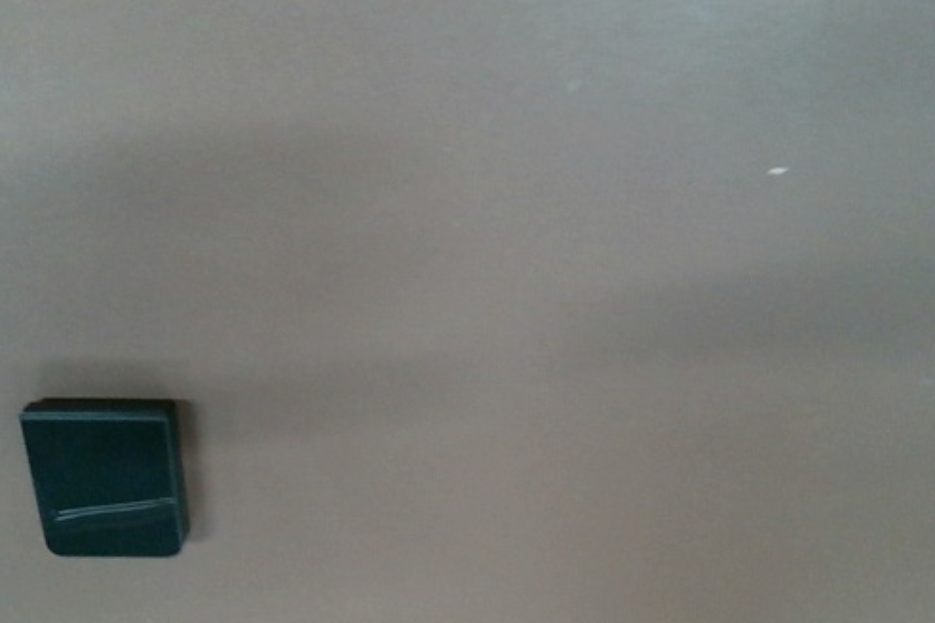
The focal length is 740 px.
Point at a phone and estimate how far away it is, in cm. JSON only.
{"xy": [107, 477], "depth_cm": 35.8}
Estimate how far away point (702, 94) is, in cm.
30.9
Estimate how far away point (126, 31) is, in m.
0.300
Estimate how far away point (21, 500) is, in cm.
38.3
